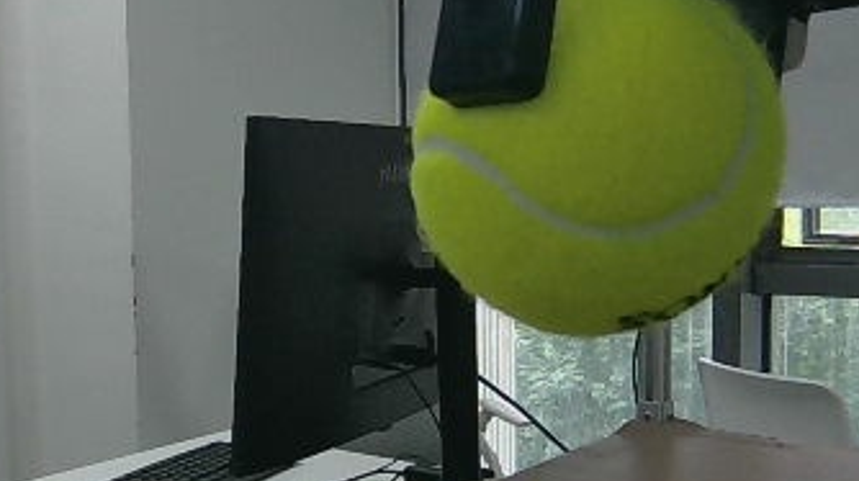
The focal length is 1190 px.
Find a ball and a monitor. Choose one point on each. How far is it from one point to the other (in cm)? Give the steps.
Ball: pixel (595, 207), depth ≈ 19.7 cm
Monitor: pixel (353, 322), depth ≈ 118.4 cm
Gap across the image ≈ 6.1 cm
Depth gap = 118.4 − 19.7 = 98.7 cm
Straight-line distance = √(gap across the image² + depth gap²) = √(6.1² + 98.7²) = 98.9 cm
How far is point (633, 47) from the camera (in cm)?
20.0
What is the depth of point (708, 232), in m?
0.201
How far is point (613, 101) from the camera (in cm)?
19.7
